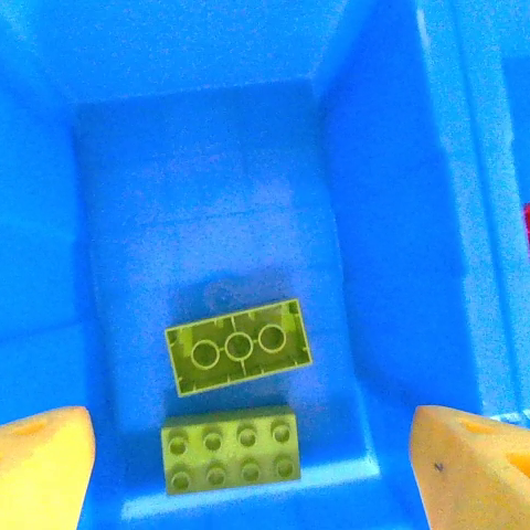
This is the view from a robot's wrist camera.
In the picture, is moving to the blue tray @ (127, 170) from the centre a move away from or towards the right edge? away from
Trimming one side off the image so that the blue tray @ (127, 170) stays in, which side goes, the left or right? right
